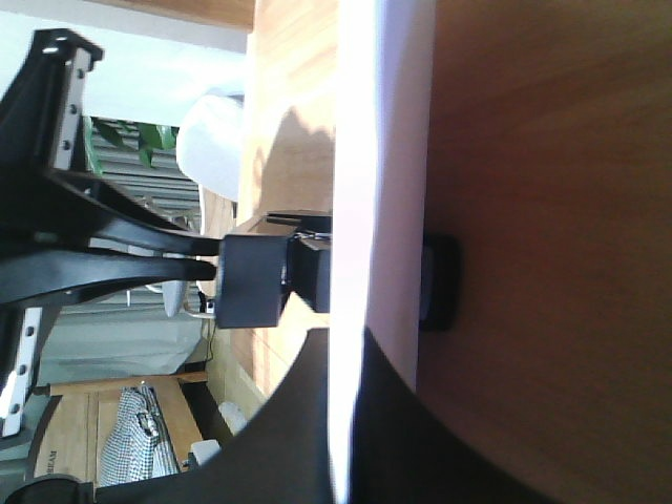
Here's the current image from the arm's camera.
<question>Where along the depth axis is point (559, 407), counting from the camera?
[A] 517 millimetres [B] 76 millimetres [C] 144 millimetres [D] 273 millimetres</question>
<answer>[C] 144 millimetres</answer>
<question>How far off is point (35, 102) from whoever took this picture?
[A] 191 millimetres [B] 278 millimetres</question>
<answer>[A] 191 millimetres</answer>
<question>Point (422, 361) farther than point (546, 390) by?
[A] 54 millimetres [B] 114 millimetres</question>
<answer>[A] 54 millimetres</answer>
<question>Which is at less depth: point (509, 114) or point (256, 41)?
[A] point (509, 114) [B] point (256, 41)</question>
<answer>[A] point (509, 114)</answer>
